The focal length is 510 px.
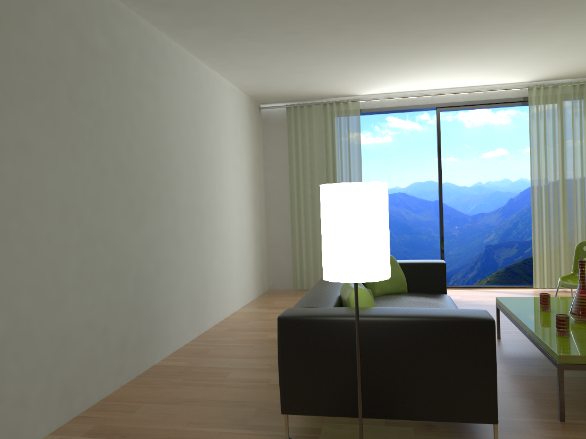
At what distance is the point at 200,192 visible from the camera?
4854 mm

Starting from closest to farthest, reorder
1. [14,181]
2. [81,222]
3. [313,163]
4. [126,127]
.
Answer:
[14,181], [81,222], [126,127], [313,163]

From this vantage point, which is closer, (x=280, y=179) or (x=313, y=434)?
(x=313, y=434)

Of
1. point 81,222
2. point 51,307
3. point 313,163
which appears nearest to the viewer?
point 51,307

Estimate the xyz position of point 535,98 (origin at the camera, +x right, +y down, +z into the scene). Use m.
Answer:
(3.04, -1.53, 6.37)

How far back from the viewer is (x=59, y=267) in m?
2.81

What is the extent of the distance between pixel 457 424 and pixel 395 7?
2911 millimetres

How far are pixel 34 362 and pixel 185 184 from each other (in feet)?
7.27

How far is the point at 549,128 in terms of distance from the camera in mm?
6373

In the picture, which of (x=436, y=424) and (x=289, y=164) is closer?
(x=436, y=424)

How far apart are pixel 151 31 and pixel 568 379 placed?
3873 mm

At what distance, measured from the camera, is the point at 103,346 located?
10.5ft

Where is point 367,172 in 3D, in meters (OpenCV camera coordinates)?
(1.91, -1.21, 12.96)

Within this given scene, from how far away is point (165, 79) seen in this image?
4198mm

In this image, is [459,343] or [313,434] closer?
[459,343]

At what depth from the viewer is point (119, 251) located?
3.42 m

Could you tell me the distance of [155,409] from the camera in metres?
2.97

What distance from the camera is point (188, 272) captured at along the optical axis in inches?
178

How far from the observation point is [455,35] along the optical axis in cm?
451

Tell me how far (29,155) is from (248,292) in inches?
157

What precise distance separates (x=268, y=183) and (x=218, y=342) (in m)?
3.22

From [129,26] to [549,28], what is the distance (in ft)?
11.5

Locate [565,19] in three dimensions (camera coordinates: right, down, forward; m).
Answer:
(2.25, -1.66, 4.20)
